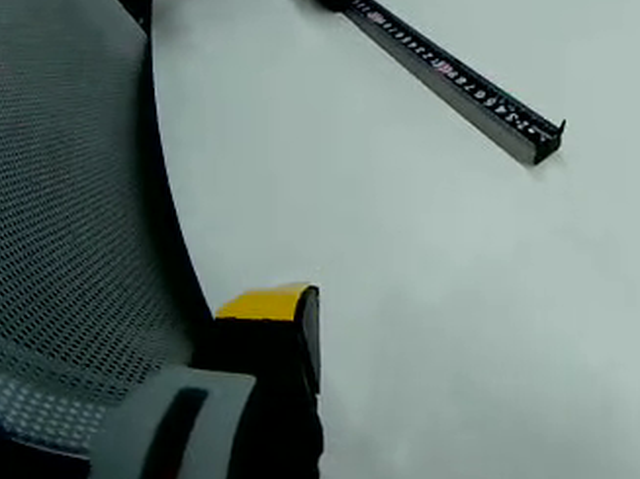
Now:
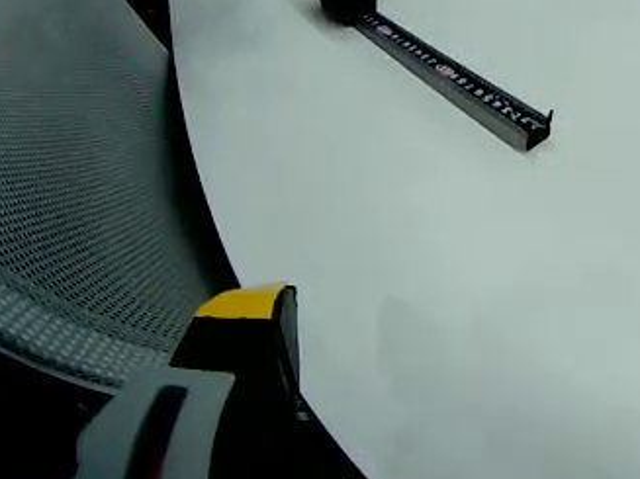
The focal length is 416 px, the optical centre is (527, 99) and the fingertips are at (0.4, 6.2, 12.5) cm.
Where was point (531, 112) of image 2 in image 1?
[539, 121]
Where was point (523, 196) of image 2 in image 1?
[526, 214]
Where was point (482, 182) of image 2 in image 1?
[480, 197]
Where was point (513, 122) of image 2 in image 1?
[519, 131]
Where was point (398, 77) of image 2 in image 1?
[390, 71]
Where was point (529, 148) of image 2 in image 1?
[537, 162]
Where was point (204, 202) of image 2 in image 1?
[171, 206]
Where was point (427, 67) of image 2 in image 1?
[423, 62]
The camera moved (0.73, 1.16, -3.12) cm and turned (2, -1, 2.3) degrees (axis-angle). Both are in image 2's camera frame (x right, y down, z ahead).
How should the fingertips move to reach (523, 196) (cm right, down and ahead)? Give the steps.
Same point in image 1: (526, 214)
Lens distortion: small
Corrected for the turn = (526, 214) rotated by (-2, 1, -2.3) degrees = (538, 230)
Disparity in y = 230 - 196 = 34 px
Pixels from centre = 230 - 99 = 131 px
Depth = (focal length · move down - pixels from centre · move ahead) / disparity = (416 · 1.16 - 131 · (-3.12)) / 34 = (482.56 - (-408.72)) / 34 = 891.28 / 34 = 26.2 cm
Right of the camera ≈ -0.2 cm
Down from the camera ≈ 6.3 cm
From the fingertips = (right, down, depth) - fingertips = (-0.2, 6.3, 26.2) - (0.4, 6.2, 12.5) = (-0.6, 0.1, 13.7) cm
If I closed now, would that point be between the fingertips? no
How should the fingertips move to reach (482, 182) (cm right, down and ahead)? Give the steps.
Same point in image 1: (480, 197)
Lens distortion: small
Corrected for the turn = (480, 197) rotated by (-2, 1, -2.3) degrees = (491, 214)
Disparity in y = 214 - 182 = 32 px
Pixels from centre = 214 - 99 = 115 px
Depth = (focal length · move down - pixels from centre · move ahead) / disparity = (416 · 1.16 - 115 · (-3.12)) / 32 = (482.56 - (-358.8)) / 32 = 841.36 / 32 = 26.3 cm
Right of the camera ≈ -2.9 cm
Down from the camera ≈ 5.4 cm
From the fingertips = (right, down, depth) - fingertips = (-2.9, 5.4, 26.3) - (0.4, 6.2, 12.5) = (-3.3, -0.8, 13.8) cm
If I closed now, would that point be between the fingertips? no
